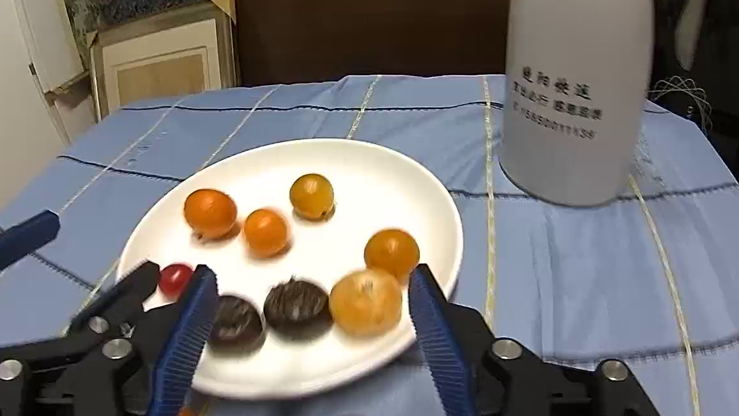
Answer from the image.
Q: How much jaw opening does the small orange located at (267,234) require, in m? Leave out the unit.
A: 0.034
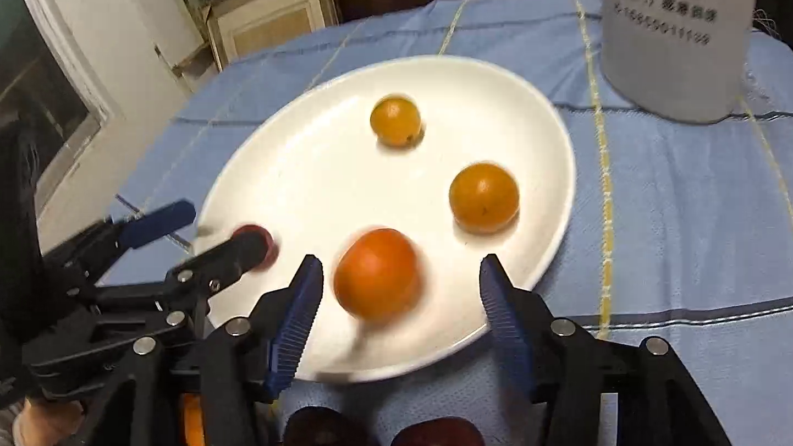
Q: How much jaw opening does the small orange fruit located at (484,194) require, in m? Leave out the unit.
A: 0.036
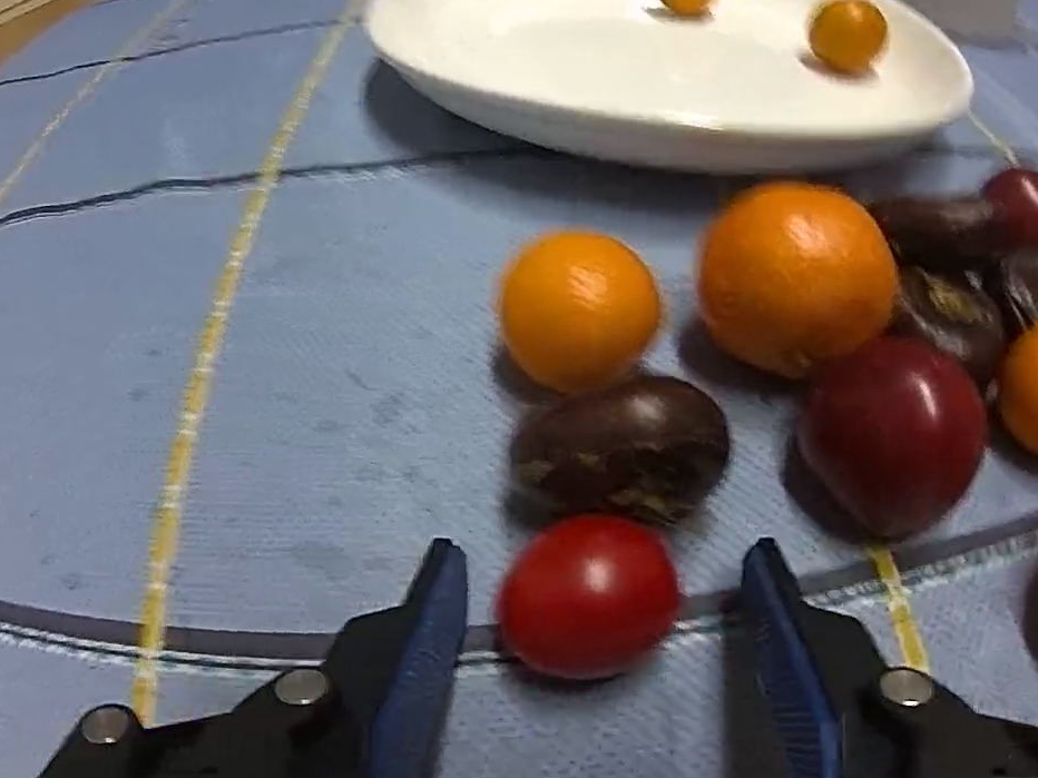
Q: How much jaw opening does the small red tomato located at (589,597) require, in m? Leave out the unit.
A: 0.031
